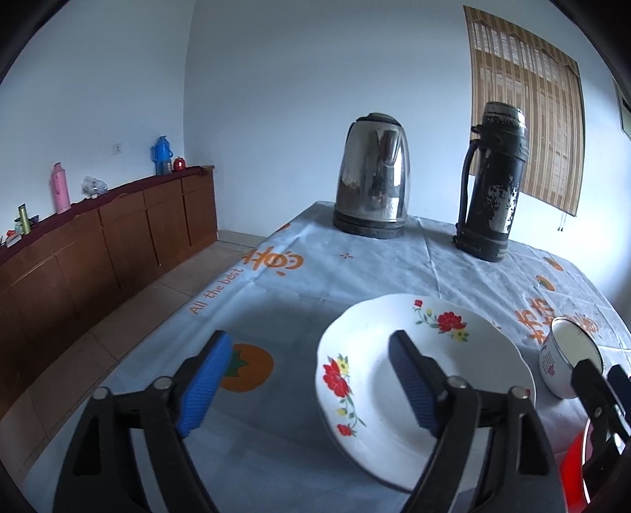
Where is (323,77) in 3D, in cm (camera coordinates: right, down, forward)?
(10.8, -141.8, 135.6)

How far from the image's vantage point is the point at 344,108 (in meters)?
1.439

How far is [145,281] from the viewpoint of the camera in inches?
62.81

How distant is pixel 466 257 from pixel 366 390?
0.386 m

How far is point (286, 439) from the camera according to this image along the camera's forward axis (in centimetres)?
13.5

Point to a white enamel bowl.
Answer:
[567,355]

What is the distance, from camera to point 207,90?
1.671 m

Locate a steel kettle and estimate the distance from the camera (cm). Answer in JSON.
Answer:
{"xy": [372, 190], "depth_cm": 43.3}

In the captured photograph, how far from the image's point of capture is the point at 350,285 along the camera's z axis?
1.012 feet

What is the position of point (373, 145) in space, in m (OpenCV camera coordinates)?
(0.120, -0.230, 0.391)

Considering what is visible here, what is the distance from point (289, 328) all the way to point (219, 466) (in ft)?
0.484

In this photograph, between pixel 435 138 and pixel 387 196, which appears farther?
pixel 435 138

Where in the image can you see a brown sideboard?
[99, 244]

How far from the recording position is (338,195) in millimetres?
481

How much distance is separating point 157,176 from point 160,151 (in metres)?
0.253

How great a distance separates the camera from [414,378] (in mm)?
80

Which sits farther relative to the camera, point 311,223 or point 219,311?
point 311,223

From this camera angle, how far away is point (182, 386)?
0.067 metres

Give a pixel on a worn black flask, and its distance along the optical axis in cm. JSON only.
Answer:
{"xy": [493, 185], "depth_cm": 34.3}

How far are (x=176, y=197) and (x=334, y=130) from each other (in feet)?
4.465
